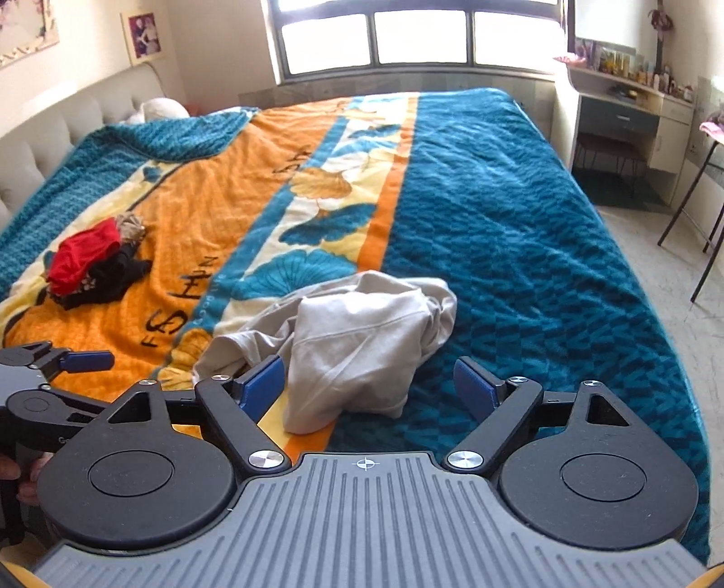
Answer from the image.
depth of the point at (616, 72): 135.9 cm.
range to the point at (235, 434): 6.4 cm.
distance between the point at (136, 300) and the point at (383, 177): 62.3 cm.
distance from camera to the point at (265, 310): 49.4 cm.
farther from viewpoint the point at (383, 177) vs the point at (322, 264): The point at (383, 177).
